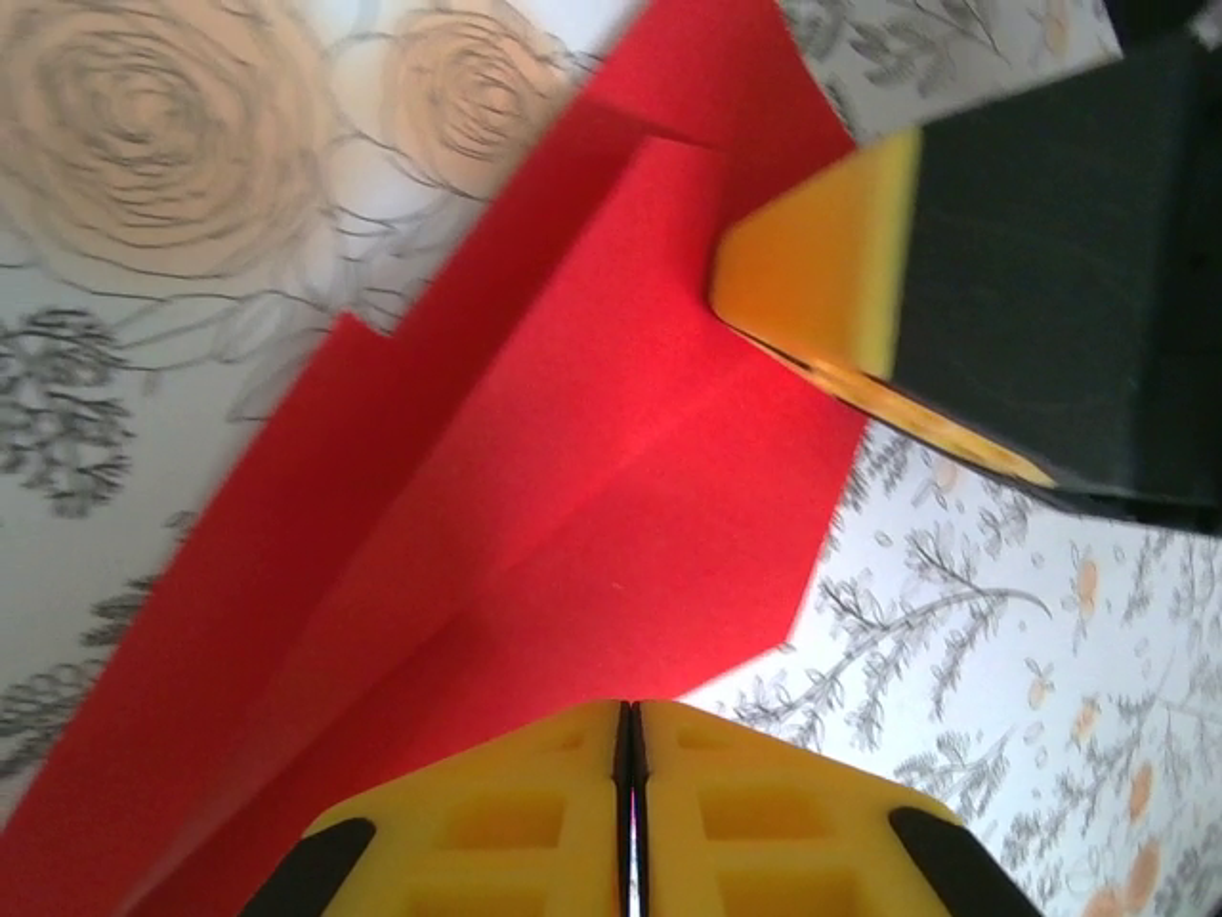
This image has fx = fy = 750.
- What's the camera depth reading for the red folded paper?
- 118 mm or so.
